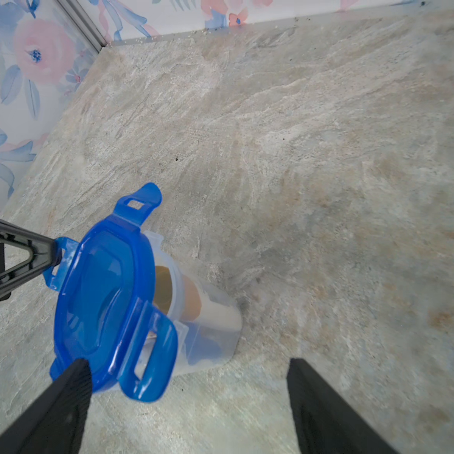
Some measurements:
<question>Measured only along the gripper's pointing direction, how far away from the fingertips is the round blue lid @ column 102, row 279?
A) 59.1 cm
B) 27.1 cm
C) 12.5 cm
D) 5.7 cm</question>
<answer>D) 5.7 cm</answer>
